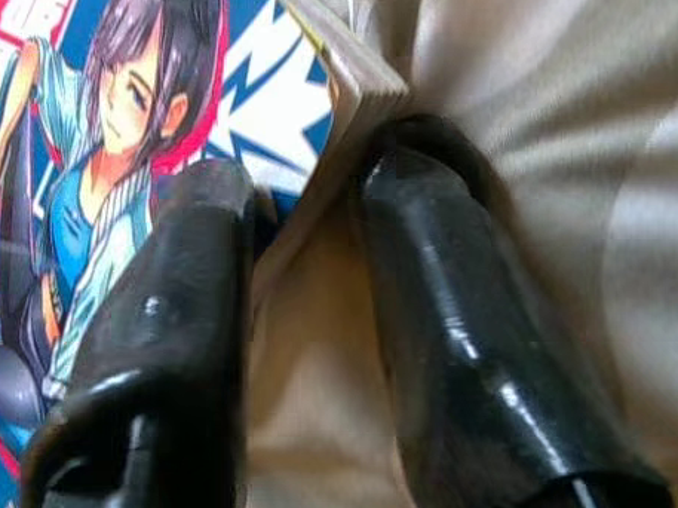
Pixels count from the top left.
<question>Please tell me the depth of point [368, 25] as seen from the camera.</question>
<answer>3.7 in</answer>
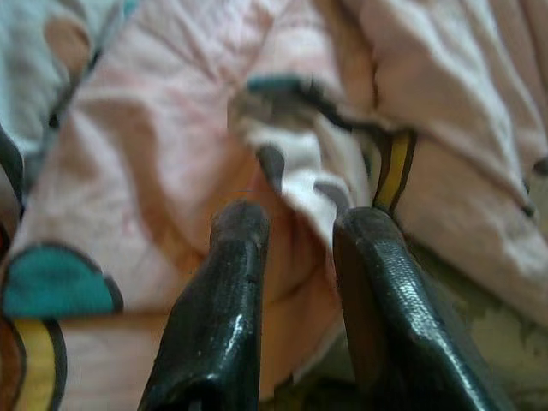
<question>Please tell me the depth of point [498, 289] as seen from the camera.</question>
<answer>6.8 in</answer>
